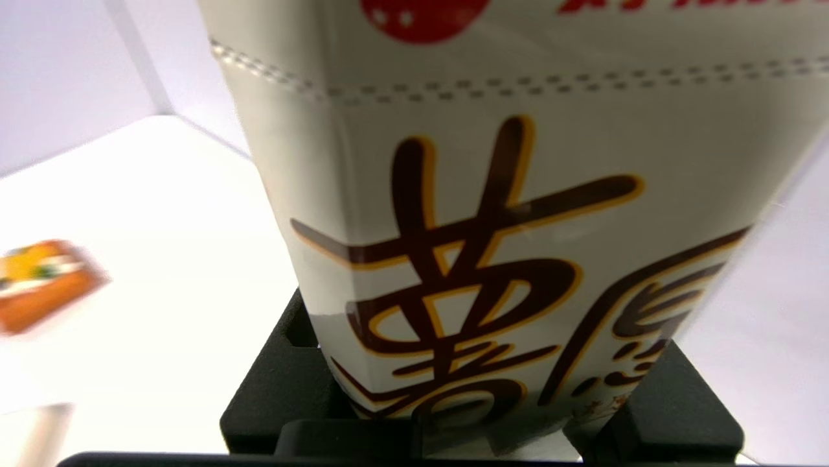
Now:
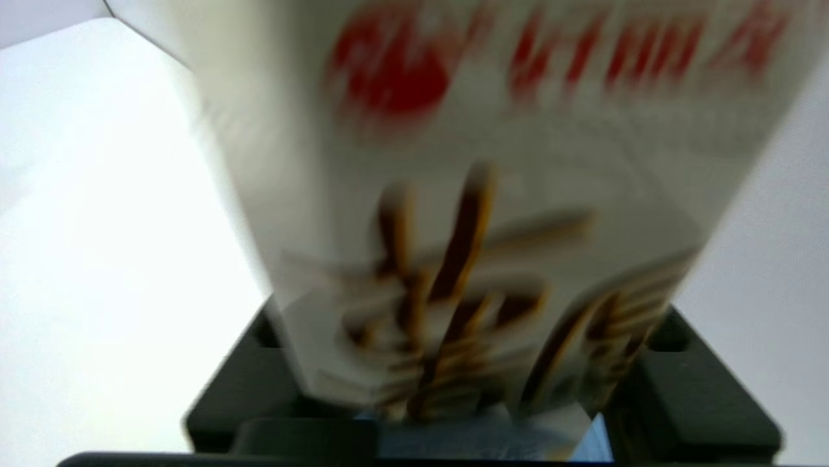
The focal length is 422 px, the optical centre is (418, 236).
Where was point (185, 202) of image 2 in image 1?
[253, 249]
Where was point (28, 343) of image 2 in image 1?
[169, 342]
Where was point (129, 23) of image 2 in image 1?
[187, 118]
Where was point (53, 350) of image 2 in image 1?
[187, 345]
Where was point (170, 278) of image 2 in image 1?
[253, 298]
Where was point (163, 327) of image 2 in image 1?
[256, 328]
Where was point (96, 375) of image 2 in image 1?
[219, 358]
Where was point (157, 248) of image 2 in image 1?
[240, 280]
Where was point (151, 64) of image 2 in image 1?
[206, 151]
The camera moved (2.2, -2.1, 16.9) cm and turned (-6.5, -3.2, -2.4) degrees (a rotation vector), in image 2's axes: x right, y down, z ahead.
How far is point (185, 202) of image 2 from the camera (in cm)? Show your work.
Match in image 1: (253, 249)
Lens distortion: small
Corrected for the turn = (253, 249) rotated by (6.5, 3.2, 2.4) degrees = (280, 195)
Shift in x = 280 - 185 = 95 px
Pixels from centre = 280 - 418 = -138 px
Depth = (focal length * move right - pixels from centre * move ahead) / shift = (422 * 2.2 - (-138) * 16.9) / 95 = (928.4 - (-2332.2)) / 95 = 3260.6 / 95 = 34.3 cm
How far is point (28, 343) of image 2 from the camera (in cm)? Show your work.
Match in image 1: (169, 342)
Lens distortion: small
Corrected for the turn = (169, 342) rotated by (6.5, 3.2, 2.4) degrees = (201, 280)
Shift in x = 201 - 28 = 173 px
Pixels from centre = 201 - 418 = -217 px
Depth = (focal length * move right - pixels from centre * move ahead) / shift = (422 * 2.2 - (-217) * 16.9) / 173 = (928.4 - (-3667.3)) / 173 = 4595.7 / 173 = 26.6 cm
